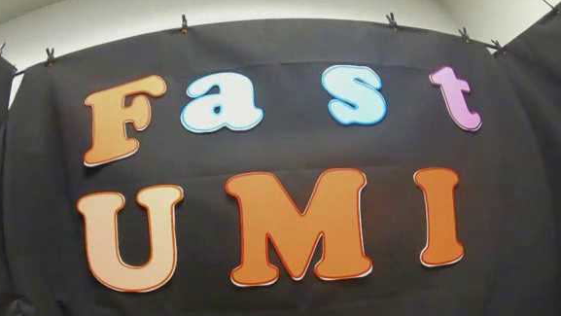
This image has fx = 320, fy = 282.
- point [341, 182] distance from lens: 68 centimeters
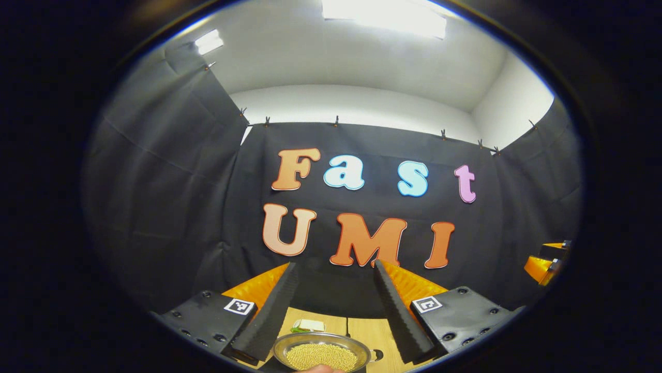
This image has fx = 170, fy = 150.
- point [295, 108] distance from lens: 181 centimeters
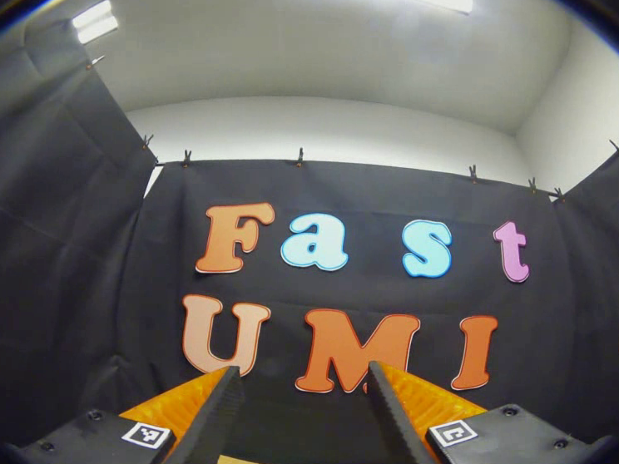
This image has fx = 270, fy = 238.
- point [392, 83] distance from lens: 188 centimeters
